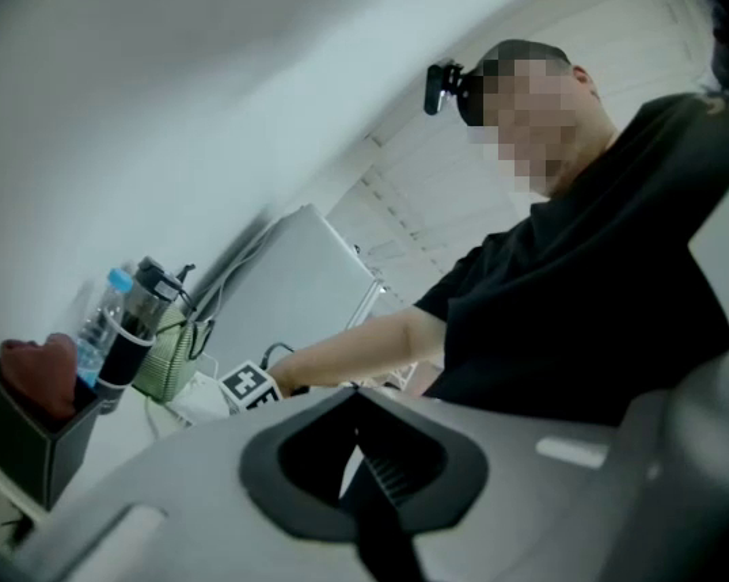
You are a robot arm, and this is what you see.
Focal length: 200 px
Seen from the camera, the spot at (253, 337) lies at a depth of 615 mm.
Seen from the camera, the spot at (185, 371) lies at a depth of 330 mm.
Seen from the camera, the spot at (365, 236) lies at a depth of 3069 mm.
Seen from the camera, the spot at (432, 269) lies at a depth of 2773 mm.
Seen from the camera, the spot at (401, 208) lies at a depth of 2267 mm.
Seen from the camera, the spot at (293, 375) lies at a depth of 329 mm.
